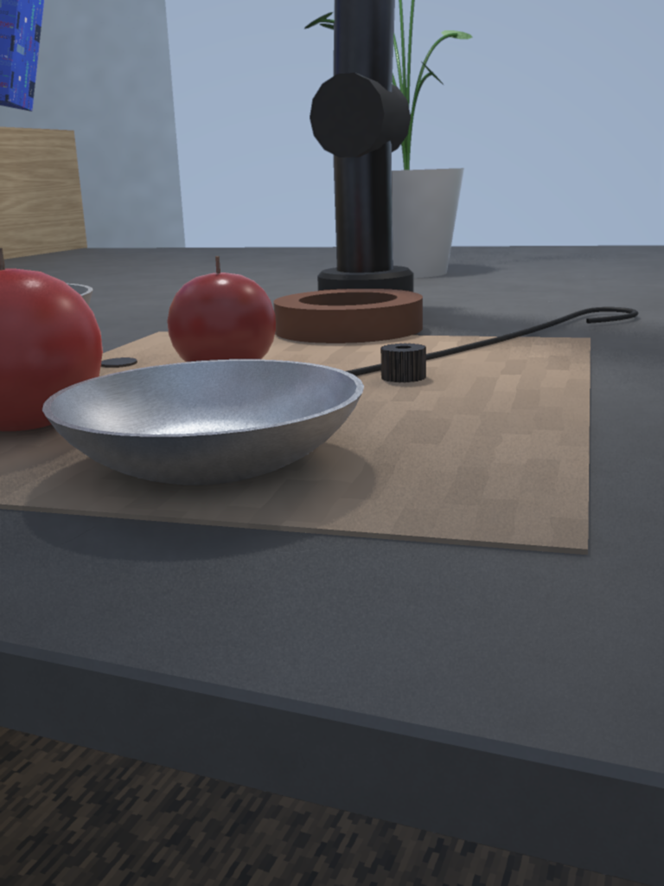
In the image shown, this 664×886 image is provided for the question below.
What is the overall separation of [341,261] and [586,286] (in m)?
0.28

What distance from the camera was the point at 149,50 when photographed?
16.157ft

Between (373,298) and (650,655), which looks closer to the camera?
(650,655)

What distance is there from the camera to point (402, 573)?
0.27 meters

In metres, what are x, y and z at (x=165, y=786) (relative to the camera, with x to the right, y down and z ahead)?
(-0.236, 0.486, 1.245)

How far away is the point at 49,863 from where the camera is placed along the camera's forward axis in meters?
1.11

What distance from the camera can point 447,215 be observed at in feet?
3.27

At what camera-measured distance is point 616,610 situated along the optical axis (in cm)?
24.1

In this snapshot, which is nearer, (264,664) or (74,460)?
(264,664)

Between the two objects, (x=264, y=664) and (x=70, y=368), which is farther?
(x=70, y=368)

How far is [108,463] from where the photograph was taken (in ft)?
1.08

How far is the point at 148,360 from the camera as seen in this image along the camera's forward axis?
1.939ft

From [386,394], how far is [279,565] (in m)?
0.22

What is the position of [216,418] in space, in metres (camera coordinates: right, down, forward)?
(-0.054, -0.012, 0.412)

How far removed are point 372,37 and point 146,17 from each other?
15.632ft

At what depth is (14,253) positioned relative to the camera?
150.7cm

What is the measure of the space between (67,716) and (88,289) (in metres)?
0.41
